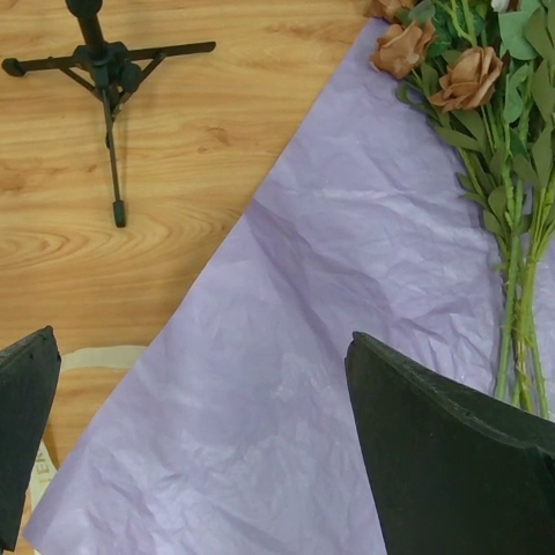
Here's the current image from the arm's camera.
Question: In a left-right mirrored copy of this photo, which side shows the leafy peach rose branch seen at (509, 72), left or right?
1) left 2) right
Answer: 1) left

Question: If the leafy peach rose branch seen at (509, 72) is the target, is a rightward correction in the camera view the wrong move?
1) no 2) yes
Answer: 1) no

